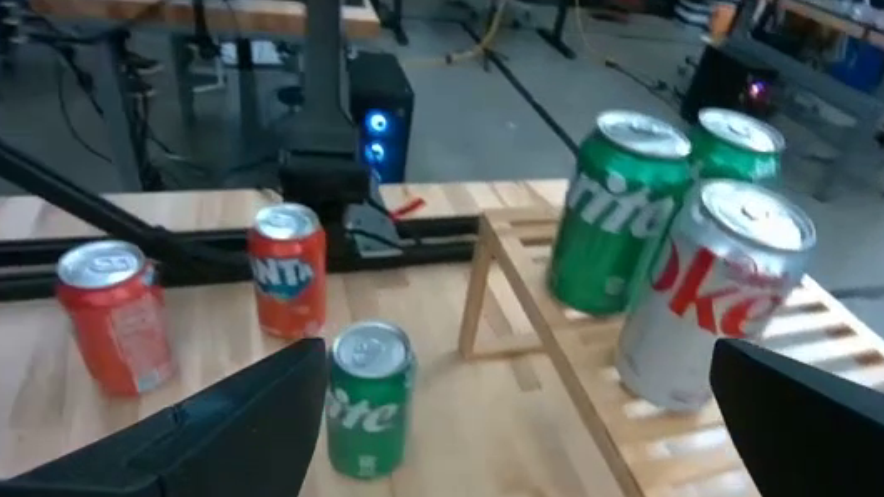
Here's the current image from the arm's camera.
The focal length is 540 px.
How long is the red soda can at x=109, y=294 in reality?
Approx. 12.6 centimeters.
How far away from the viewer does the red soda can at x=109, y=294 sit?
Approx. 38.7 centimeters.
